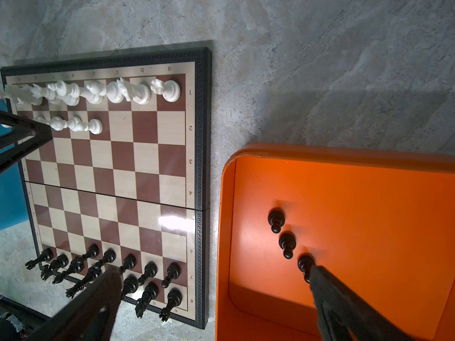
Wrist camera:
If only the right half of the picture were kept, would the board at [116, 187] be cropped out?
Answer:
Yes
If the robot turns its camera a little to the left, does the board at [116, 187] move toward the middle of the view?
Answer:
Yes
